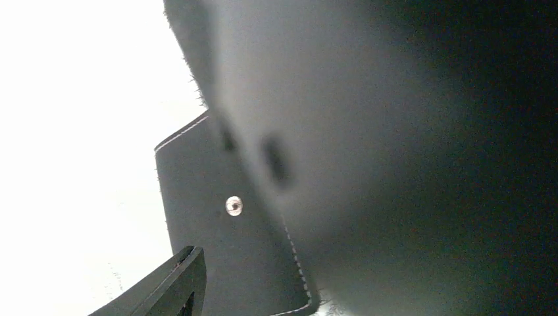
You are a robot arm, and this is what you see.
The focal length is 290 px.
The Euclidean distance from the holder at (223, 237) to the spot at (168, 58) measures 0.129m.
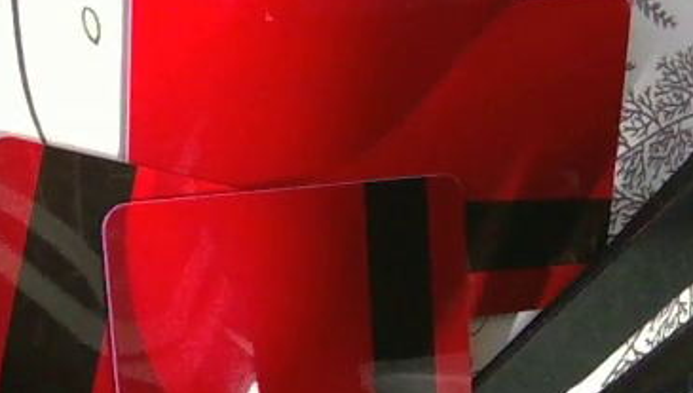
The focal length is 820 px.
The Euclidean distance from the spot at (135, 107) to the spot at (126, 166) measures 0.007m.
